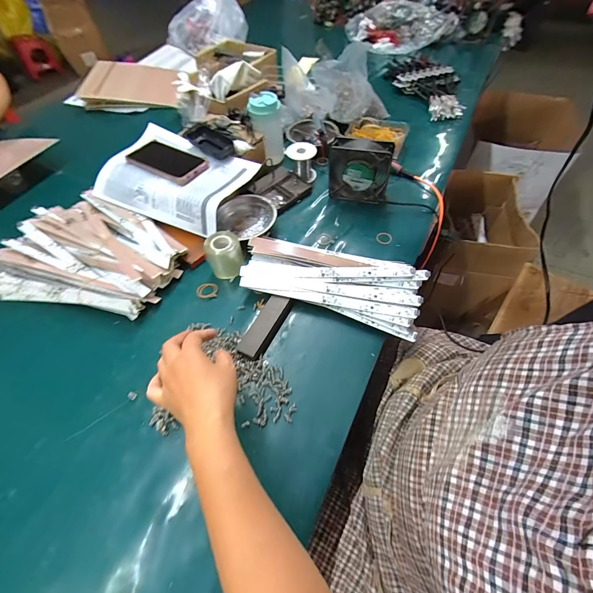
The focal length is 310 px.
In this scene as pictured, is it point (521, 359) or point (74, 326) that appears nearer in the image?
point (521, 359)

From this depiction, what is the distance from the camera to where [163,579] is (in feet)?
1.083

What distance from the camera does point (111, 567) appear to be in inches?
13.37

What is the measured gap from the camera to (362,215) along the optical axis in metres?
0.658

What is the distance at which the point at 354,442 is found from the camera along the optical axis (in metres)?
0.492

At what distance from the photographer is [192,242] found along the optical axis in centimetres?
59.9

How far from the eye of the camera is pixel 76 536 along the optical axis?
35.8cm

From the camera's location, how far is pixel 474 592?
0.189m

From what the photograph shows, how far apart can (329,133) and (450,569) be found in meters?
0.828

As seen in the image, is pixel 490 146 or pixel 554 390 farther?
pixel 490 146

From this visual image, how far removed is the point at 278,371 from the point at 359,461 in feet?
0.625

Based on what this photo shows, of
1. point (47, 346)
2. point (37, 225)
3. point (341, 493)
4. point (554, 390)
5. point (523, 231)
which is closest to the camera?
point (554, 390)

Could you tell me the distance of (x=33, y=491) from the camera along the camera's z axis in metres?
0.382

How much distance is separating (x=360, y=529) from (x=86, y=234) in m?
0.658

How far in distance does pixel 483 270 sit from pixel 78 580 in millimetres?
1150

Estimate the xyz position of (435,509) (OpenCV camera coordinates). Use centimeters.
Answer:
(10.9, 16.6, 24.1)

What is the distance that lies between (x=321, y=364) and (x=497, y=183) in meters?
1.118

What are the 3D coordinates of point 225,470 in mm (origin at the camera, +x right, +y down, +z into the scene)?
(-62, 152, 271)

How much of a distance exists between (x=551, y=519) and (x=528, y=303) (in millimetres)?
743

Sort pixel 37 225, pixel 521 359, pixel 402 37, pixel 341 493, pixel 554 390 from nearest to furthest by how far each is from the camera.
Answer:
pixel 554 390, pixel 521 359, pixel 341 493, pixel 37 225, pixel 402 37

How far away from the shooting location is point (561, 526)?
163 mm

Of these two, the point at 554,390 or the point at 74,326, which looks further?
the point at 74,326

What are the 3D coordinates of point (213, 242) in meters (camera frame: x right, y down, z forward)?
(-0.145, -0.094, 0.544)
